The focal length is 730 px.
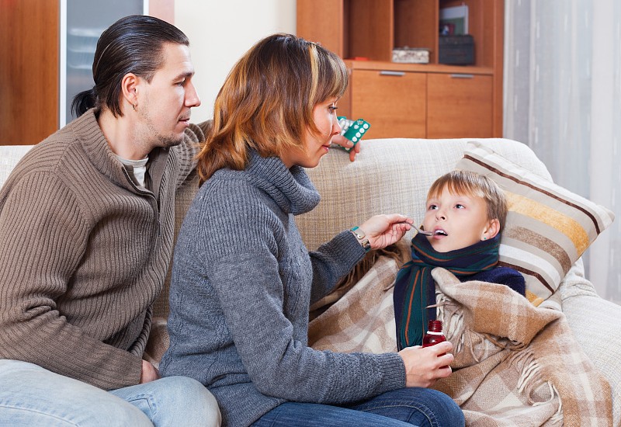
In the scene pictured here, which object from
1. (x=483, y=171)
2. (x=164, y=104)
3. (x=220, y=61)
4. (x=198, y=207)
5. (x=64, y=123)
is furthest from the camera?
(x=220, y=61)

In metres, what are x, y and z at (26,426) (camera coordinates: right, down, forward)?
(-0.45, 0.33, 1.14)

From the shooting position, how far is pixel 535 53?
12.0 ft

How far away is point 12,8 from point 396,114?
1.86 m

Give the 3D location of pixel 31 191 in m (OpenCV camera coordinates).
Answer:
(-0.51, -0.04, 1.32)

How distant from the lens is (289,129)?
51.6 inches

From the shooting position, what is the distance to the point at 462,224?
171cm

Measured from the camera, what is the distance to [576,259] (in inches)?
72.0

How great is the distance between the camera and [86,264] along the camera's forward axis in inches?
55.2

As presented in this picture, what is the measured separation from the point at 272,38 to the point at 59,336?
0.67m

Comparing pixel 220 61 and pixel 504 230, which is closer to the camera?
pixel 504 230

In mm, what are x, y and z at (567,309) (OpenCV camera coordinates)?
(636, 238, 1807)

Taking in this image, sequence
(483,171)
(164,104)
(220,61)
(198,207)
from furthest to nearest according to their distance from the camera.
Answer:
(220,61) > (483,171) > (164,104) > (198,207)

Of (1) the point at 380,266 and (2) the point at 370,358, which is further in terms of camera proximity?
(1) the point at 380,266

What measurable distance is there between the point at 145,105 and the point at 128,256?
1.06 ft

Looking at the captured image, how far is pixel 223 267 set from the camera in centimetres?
116

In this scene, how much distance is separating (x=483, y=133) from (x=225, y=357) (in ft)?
9.71

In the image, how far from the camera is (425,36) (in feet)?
12.8

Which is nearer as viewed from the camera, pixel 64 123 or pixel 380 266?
pixel 380 266

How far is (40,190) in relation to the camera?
1.32 m

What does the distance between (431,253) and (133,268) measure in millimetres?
687

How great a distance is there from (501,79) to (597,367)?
2.57m

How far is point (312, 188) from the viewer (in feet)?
4.79
